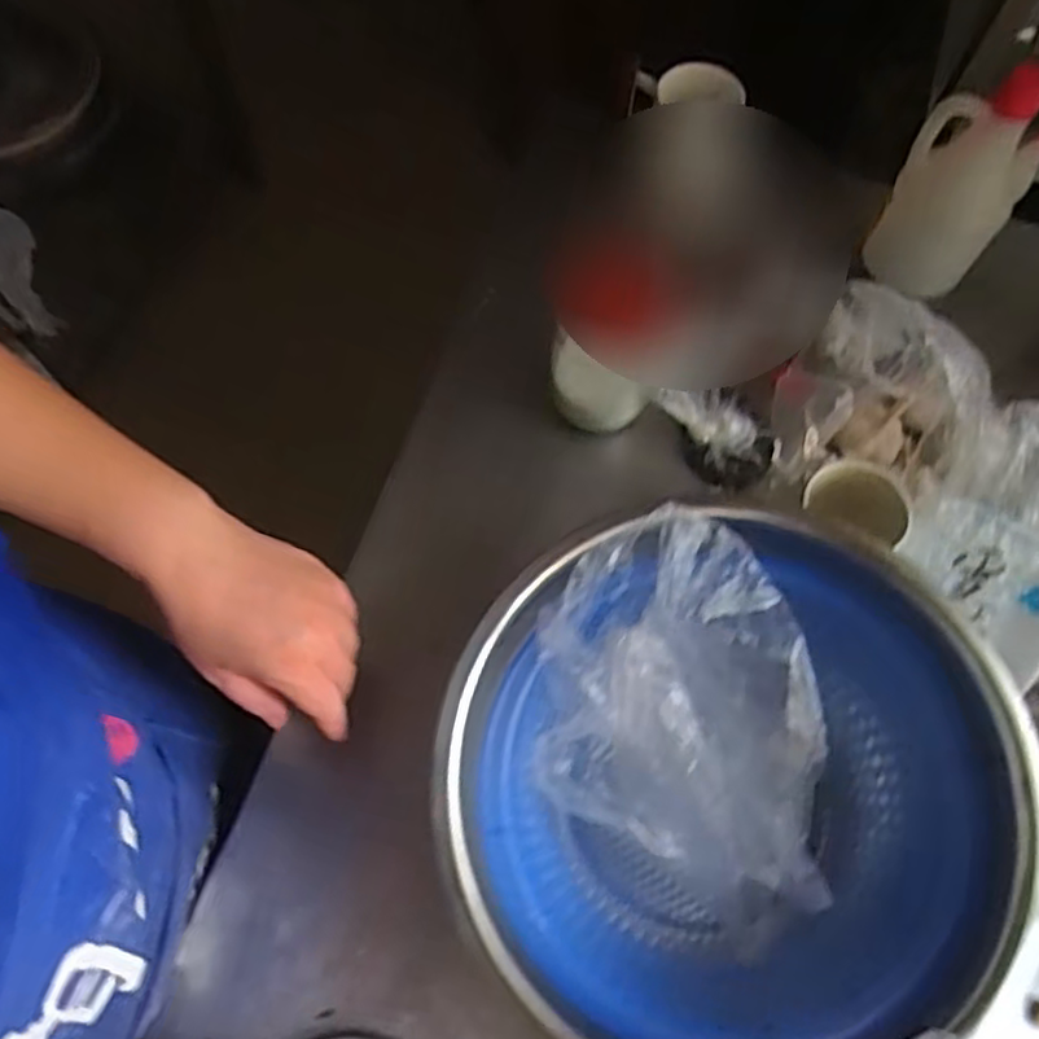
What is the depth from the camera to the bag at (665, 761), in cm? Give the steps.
Edges: (676, 507), (685, 936)
Physical size across the line of sight ≈ 26.4 cm
Apparent size = √((685 - 676)² + (936 - 507)²) = 429 px
Focal length ≈ 870 px
Depth = focal length × physical size / apparent size = 870 × 26.4 / 429 = 53.5 cm
